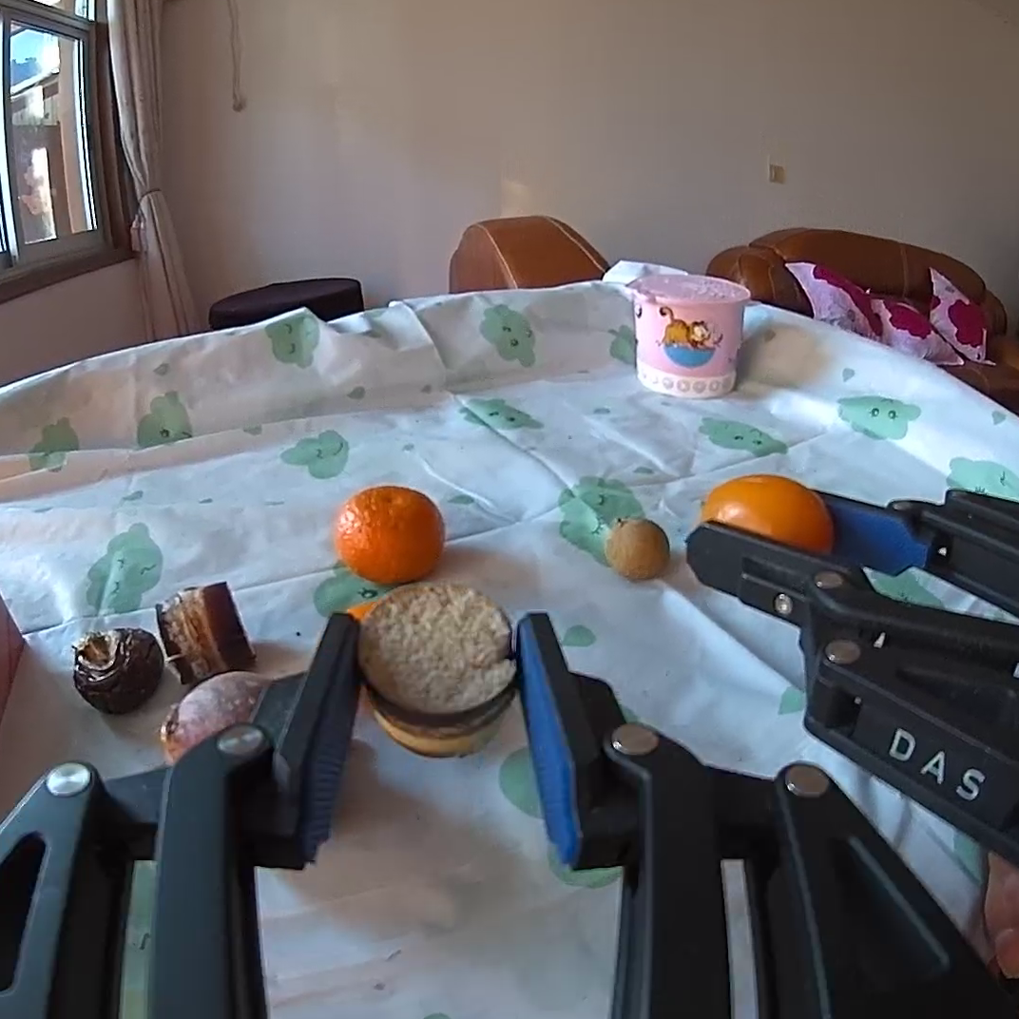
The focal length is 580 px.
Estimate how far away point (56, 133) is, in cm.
150.3
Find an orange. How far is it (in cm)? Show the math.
Location: (388, 535)
Opposite edges: (334, 535), (444, 535)
Size in pixels = 444 - 334 = 110 px
Real size: about 4.6 cm
Distance = focal length * real size / size in pixels = 580 * 4.6 / 110 = 24.3 cm
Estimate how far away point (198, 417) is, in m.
0.40
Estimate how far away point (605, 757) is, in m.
0.08
